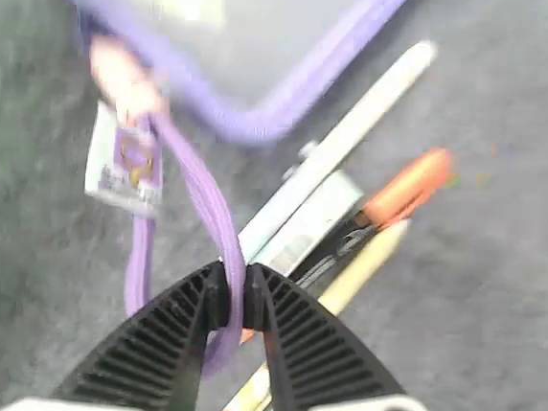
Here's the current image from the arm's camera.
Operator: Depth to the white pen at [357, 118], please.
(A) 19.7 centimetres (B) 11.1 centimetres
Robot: A
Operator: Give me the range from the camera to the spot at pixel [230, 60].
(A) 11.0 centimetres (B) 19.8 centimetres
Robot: B
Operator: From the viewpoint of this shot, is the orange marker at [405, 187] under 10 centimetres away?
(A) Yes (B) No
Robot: B
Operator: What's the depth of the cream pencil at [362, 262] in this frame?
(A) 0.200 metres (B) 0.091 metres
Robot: A
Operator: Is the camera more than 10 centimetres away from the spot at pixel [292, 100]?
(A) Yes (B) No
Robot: A
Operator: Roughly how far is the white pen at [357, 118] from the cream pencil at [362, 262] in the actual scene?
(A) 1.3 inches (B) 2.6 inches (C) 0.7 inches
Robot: B
